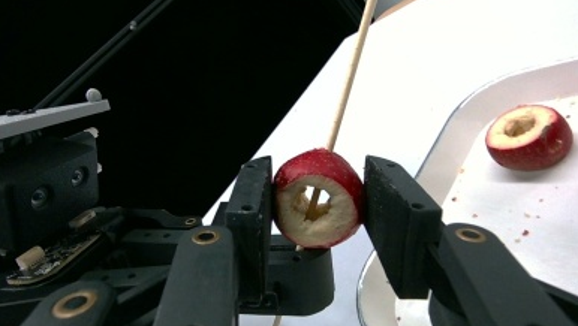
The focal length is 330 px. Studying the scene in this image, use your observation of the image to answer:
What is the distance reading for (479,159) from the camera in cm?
16.5

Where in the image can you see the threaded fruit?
[318, 198]

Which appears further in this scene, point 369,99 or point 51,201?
point 369,99

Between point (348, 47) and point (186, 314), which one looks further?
point (348, 47)

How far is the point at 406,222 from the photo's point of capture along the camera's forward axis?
2.68 inches

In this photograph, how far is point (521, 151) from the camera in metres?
0.13

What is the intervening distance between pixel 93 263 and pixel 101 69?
3.583ft

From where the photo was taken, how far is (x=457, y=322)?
6.0 cm

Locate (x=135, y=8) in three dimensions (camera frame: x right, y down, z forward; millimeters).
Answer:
(-506, -512, 1070)

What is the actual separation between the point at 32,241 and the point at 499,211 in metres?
0.18

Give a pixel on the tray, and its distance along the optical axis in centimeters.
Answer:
[454,117], 17.7 centimeters

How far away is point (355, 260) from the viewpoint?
7.25 inches

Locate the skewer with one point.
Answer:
[352, 66]

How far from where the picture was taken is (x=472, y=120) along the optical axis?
0.18 m

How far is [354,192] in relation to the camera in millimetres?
83

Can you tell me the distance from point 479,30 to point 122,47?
107.0 cm

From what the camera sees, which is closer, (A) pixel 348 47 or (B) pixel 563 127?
(B) pixel 563 127

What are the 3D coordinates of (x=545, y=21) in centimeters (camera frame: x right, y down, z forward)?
(16.4, -9.0, 20.5)

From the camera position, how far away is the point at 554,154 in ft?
0.42

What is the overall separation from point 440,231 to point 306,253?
5.3 cm
